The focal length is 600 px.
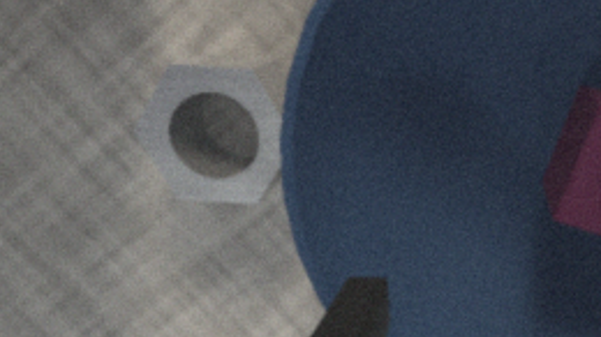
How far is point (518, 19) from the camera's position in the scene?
0.515 feet

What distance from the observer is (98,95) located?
20.6 cm

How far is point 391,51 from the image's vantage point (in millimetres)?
155

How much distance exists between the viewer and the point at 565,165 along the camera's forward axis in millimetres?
146

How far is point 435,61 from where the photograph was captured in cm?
16.2

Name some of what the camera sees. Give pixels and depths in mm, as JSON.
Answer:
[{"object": "nut", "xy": [190, 139], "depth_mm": 190}]
